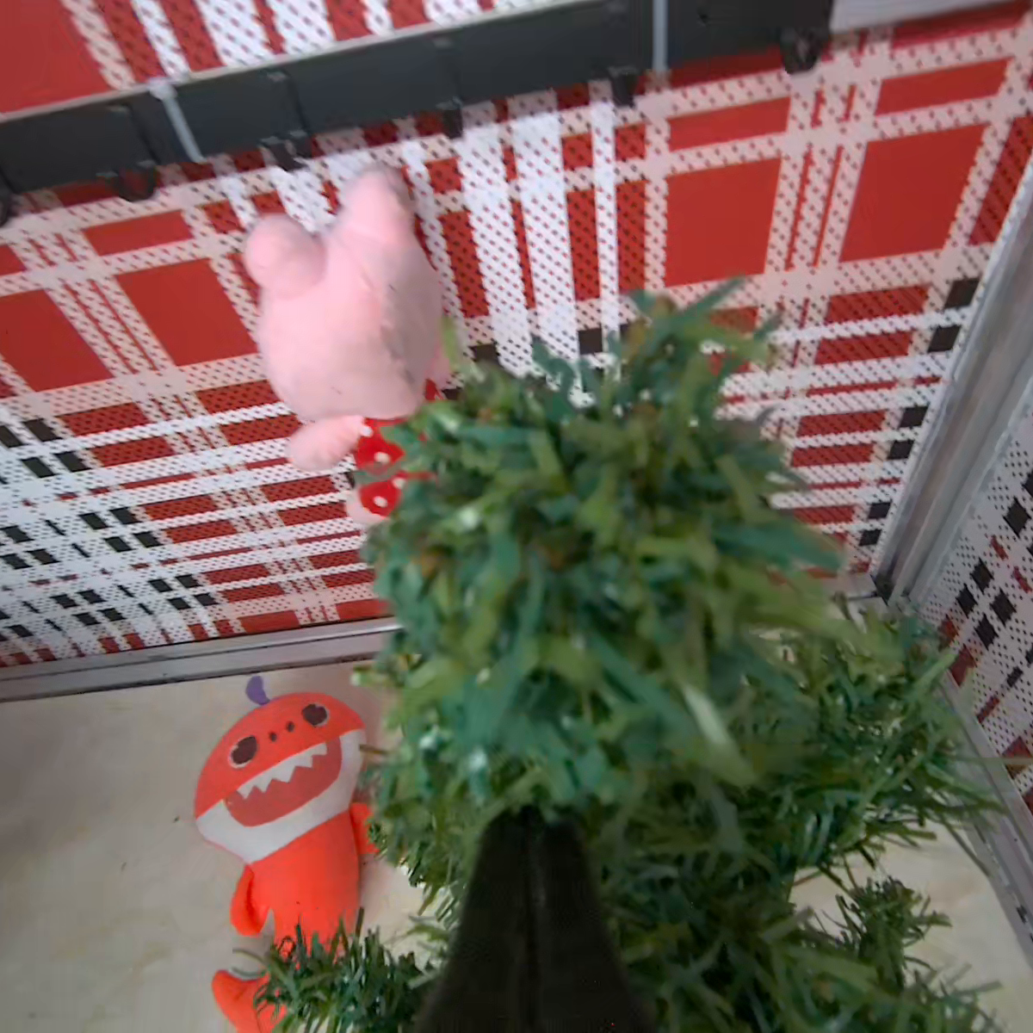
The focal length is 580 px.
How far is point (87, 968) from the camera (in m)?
0.45
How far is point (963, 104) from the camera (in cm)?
32.4
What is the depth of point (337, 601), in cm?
65.9
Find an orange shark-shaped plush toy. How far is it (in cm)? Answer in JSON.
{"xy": [280, 812], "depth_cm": 42.5}
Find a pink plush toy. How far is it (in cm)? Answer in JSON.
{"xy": [349, 338], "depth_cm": 30.8}
